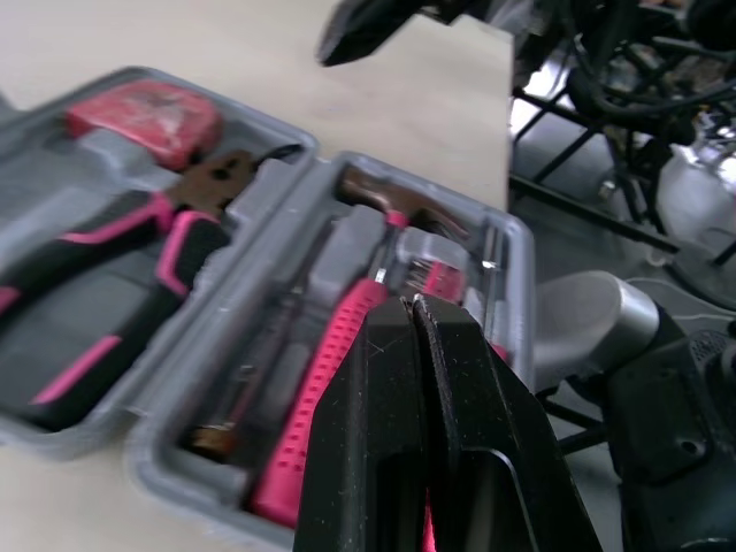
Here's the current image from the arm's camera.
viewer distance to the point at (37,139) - 202 mm
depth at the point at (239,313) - 160 mm
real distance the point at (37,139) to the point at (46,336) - 107 mm
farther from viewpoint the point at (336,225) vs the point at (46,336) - the point at (336,225)
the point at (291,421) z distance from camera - 141 mm
